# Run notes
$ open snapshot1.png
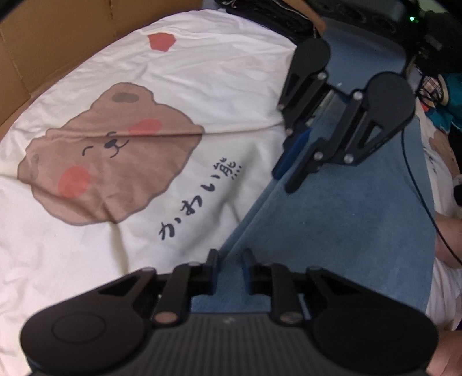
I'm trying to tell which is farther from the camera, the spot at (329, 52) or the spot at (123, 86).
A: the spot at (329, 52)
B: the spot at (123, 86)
B

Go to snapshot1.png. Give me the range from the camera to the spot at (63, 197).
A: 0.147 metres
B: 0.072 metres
A

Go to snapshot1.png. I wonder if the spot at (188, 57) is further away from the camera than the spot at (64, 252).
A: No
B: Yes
B

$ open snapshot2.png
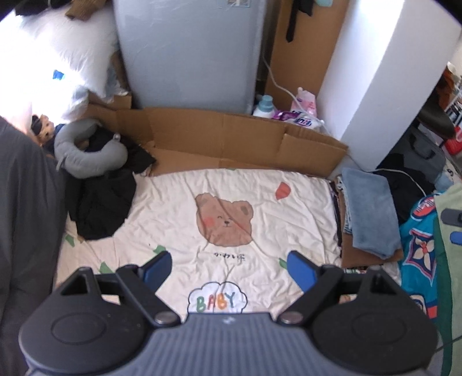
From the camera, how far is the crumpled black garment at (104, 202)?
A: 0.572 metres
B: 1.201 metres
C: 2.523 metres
A

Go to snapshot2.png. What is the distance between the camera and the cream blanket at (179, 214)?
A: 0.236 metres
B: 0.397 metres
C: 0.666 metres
C

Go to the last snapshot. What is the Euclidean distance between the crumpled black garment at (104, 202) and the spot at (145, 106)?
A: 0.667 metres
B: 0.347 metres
B

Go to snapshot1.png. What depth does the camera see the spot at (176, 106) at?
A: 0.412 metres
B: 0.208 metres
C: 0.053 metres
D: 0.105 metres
B

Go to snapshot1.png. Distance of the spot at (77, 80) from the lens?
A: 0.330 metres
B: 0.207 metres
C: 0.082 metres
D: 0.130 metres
B

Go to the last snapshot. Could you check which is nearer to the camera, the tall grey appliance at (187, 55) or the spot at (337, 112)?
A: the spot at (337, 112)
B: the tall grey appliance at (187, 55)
B

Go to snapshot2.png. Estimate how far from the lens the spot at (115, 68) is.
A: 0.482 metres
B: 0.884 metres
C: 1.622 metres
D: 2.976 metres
A

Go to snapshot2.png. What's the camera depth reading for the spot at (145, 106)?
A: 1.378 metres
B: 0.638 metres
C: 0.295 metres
B

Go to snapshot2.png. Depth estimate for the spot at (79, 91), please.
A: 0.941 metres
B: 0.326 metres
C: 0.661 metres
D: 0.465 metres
D

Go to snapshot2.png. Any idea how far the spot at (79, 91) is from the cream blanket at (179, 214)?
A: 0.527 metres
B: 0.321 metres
A

